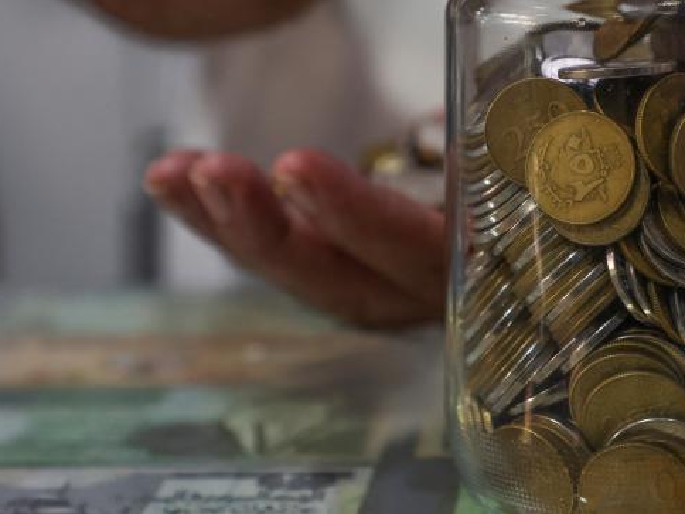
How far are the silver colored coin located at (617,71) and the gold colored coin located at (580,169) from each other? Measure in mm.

They're about 22 millimetres apart.

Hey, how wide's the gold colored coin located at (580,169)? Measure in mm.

Around 24 millimetres, I'd say.

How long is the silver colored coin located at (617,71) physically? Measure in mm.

That's around 24 millimetres.

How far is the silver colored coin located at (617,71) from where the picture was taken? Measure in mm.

The silver colored coin located at (617,71) sits about 390 millimetres away.

